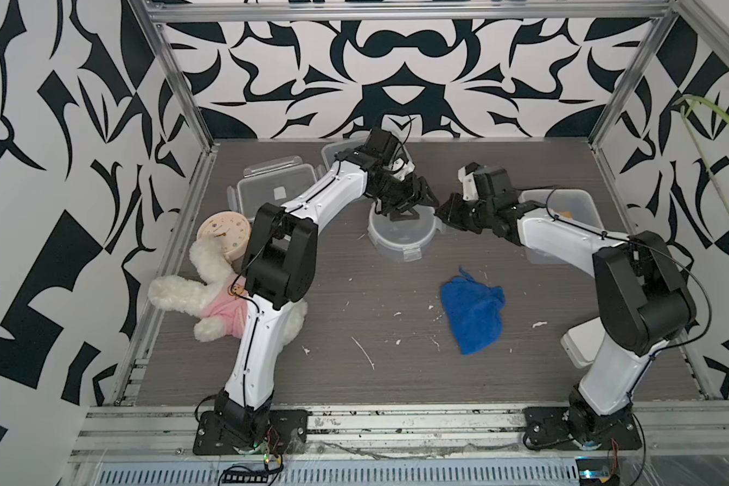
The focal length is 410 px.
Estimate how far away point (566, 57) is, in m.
1.07
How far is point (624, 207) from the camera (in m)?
1.14
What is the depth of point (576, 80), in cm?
111.3
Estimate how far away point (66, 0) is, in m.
0.73
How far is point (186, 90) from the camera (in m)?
1.11
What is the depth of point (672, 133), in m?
0.96
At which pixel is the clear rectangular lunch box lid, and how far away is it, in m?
(256, 179), 1.130 m
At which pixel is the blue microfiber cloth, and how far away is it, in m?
(474, 307), 0.859 m
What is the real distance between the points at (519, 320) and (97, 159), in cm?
91.9
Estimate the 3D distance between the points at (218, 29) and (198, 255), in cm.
53.8
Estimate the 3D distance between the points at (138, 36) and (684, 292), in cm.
115.1
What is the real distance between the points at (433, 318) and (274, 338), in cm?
38.6
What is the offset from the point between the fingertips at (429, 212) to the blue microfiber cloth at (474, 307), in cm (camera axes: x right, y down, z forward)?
8.6, 19.3, -8.2
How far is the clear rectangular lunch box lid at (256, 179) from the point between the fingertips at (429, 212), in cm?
49.8
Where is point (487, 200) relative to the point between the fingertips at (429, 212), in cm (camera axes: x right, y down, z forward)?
8.8, -3.5, -18.4
